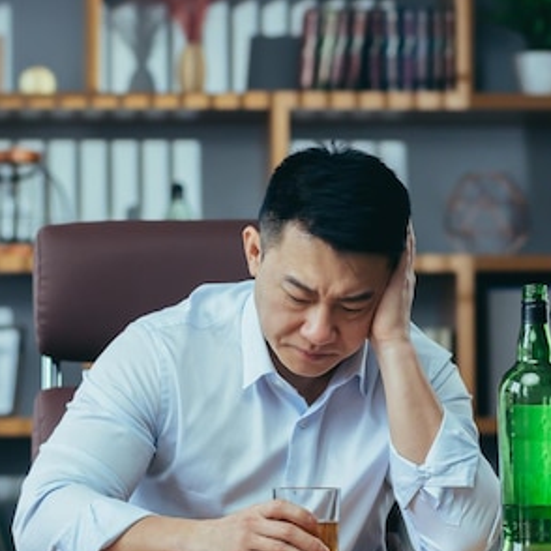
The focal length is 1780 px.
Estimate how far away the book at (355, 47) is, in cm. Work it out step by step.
Edge pixels: (361, 6), (352, 88)
True size ≈ 18.4 cm
Size in the image = √((361 - 352)² + (88 - 6)²) = 82 px
Depth = focal length · true size / size in the image = 1780 · 18.4 / 82 = 399.4 cm
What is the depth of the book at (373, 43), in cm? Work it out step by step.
Edge pixels: (375, 7), (374, 89)
True size ≈ 18.1 cm
Size in the image = √((375 - 374)² + (89 - 7)²) = 82 px
Depth = focal length · true size / size in the image = 1780 · 18.1 / 82 = 392.9 cm
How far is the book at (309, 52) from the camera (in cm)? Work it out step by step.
Edge pixels: (312, 7), (306, 88)
True size ≈ 18.3 cm
Size in the image = √((312 - 306)² + (88 - 7)²) = 81 px
Depth = focal length · true size / size in the image = 1780 · 18.3 / 81 = 402.1 cm
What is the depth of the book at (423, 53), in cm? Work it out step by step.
Edge pixels: (423, 8), (423, 88)
True size ≈ 17.8 cm
Size in the image = 88 - 8 = 80 px
Depth = focal length · true size / size in the image = 1780 · 17.8 / 80 = 396.1 cm
